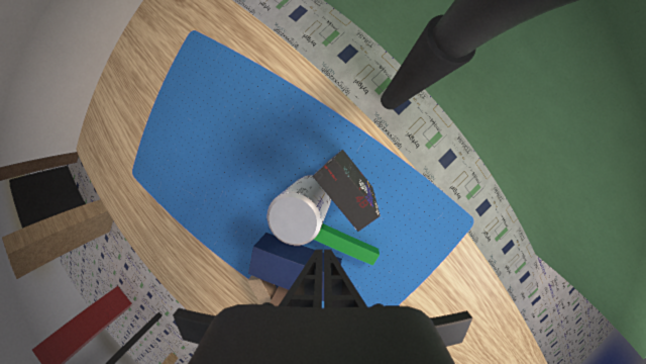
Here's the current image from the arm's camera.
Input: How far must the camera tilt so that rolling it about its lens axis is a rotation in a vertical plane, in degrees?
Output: 76
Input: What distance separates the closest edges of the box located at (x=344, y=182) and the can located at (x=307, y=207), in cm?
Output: 2.4
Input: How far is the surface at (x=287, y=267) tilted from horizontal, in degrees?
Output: 0
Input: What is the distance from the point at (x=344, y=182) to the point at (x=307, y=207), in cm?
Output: 5.6
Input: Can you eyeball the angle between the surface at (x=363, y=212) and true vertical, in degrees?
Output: 90
